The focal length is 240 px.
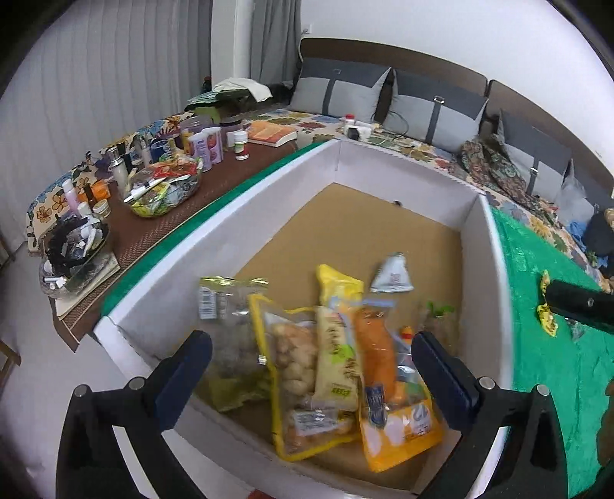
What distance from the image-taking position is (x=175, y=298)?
0.21 metres

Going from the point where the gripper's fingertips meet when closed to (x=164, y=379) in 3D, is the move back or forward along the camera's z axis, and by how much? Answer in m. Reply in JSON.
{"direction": "back", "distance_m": 0.067}

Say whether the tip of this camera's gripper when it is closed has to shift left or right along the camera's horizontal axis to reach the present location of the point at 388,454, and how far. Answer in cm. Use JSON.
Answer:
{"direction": "right", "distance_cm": 6.9}

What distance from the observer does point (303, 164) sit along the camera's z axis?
13.71 inches

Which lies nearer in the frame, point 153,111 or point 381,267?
point 381,267

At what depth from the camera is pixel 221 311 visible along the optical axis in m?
0.21

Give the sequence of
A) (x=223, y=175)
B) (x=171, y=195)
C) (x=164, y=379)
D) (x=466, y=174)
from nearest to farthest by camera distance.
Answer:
(x=164, y=379) < (x=171, y=195) < (x=223, y=175) < (x=466, y=174)

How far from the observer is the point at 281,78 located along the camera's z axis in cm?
134.6

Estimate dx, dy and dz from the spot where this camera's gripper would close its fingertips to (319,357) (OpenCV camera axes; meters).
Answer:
(0.009, 0.045, 0.061)

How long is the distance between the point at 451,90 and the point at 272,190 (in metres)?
1.33

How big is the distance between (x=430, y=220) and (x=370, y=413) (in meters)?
0.38

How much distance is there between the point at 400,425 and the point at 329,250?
24.8 cm

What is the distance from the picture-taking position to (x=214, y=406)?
0.584ft

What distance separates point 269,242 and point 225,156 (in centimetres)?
58.1

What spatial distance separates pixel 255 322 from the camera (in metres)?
0.20

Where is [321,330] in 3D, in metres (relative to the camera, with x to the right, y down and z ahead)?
(0.011, 0.061, 0.214)

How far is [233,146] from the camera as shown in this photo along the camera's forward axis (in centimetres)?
73.1

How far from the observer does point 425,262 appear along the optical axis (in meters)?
0.34

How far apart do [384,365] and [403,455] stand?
9.3 centimetres

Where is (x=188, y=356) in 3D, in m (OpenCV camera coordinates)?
(-0.048, 0.036, 0.080)

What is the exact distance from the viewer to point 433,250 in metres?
0.36

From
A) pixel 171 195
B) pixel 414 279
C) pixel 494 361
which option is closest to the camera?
pixel 494 361

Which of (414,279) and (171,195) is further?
(171,195)

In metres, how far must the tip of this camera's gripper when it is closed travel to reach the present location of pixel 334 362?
0.08

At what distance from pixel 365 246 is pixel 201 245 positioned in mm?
235

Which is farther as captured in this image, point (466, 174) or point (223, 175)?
point (466, 174)

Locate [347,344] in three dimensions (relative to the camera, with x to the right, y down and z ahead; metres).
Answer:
(0.034, 0.073, 0.205)
